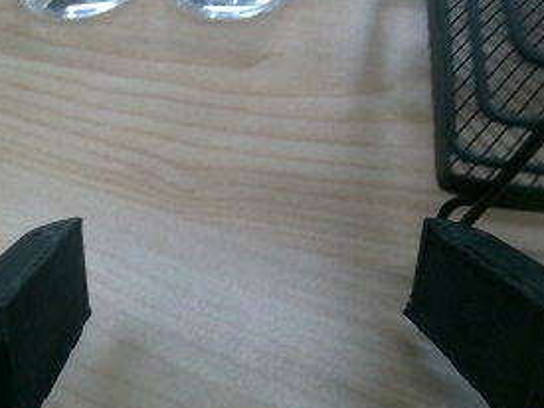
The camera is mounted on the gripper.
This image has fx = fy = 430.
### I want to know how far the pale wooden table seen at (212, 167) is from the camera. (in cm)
Roughly 14.0 cm.

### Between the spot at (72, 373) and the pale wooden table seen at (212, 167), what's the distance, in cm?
Close to 7.3 cm.

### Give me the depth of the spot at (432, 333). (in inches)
The depth is 3.4 in.

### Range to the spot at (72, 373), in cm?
10.0 cm or so.

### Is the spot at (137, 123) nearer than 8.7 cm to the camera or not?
No.

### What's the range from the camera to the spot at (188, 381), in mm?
The depth is 101 mm.

